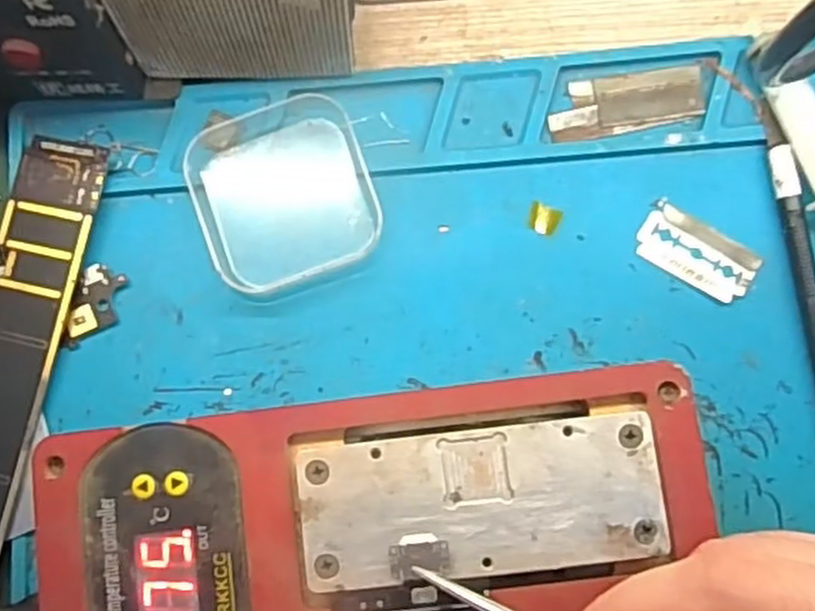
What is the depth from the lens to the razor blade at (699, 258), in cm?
27.3
